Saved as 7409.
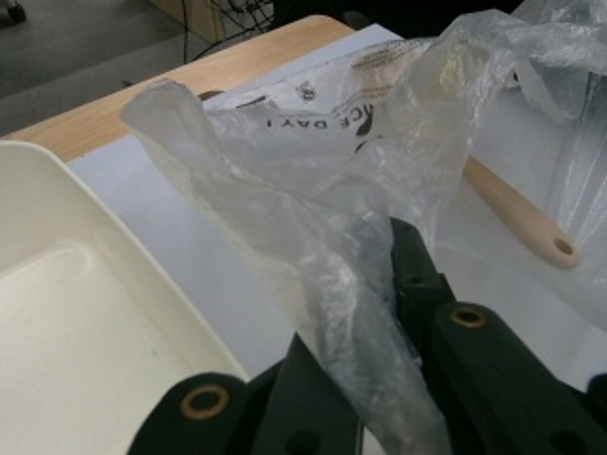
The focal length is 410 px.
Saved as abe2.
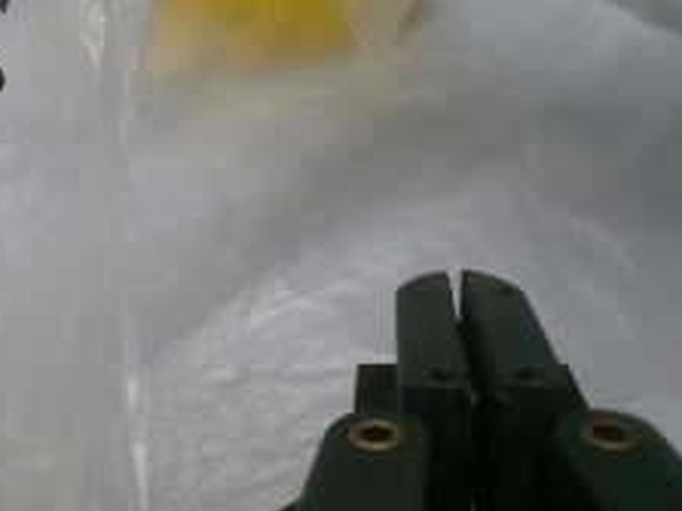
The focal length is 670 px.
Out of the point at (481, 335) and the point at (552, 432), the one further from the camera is the point at (481, 335).
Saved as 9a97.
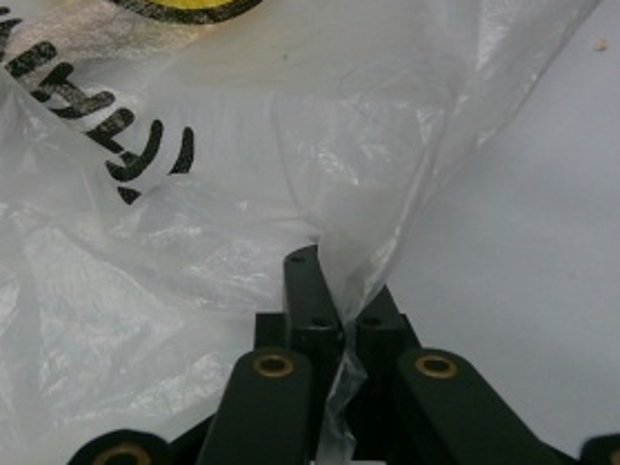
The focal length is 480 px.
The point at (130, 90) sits 170 mm from the camera.
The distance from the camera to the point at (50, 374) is 107 mm.
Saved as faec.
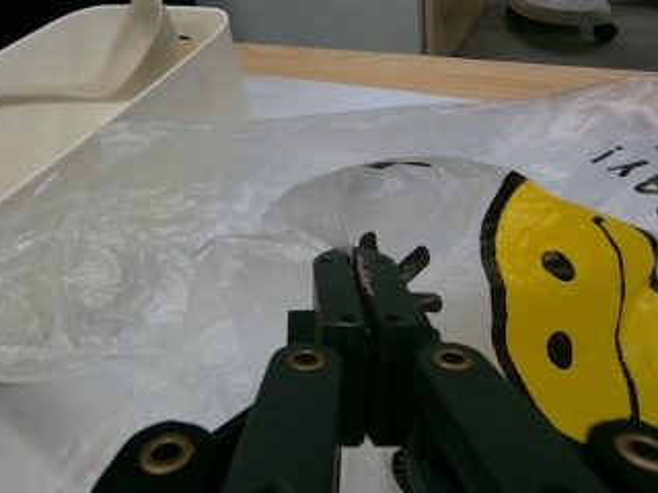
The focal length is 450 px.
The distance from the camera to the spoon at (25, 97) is 364 mm.
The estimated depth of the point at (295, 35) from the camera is 1582 mm.
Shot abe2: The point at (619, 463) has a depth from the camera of 64 mm.
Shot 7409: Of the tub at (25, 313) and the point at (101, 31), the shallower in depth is the tub at (25, 313).
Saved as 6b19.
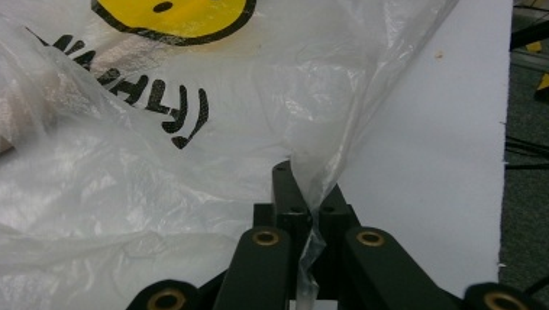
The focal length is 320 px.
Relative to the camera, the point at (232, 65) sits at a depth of 172 mm.
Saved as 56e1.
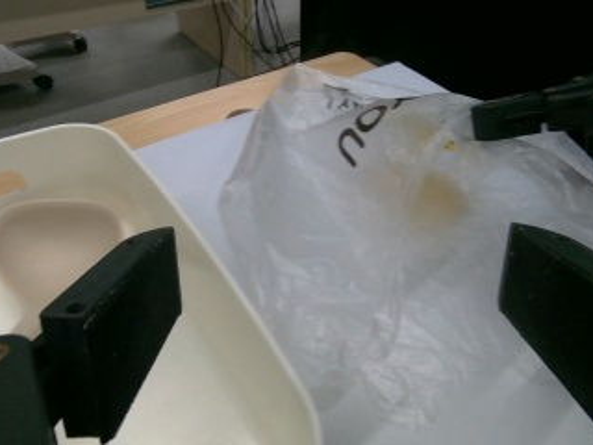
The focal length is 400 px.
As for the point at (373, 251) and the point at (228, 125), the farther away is the point at (228, 125).
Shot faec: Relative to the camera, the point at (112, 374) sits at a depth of 232 mm.
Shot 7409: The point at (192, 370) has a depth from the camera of 256 mm.
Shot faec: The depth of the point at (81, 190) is 213 mm.
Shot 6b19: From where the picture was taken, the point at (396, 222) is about 133 mm away.
